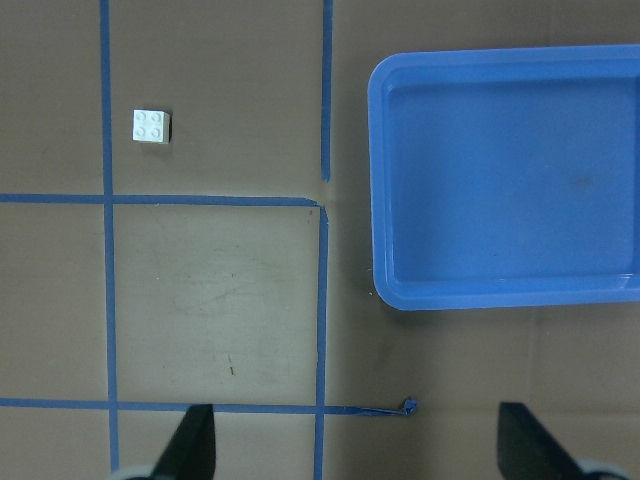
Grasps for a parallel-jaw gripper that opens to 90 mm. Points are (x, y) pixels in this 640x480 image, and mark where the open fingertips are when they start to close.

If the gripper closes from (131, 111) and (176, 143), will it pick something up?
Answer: Yes

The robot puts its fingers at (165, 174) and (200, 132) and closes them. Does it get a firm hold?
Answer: No

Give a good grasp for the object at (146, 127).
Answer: [[128, 125], [177, 129]]

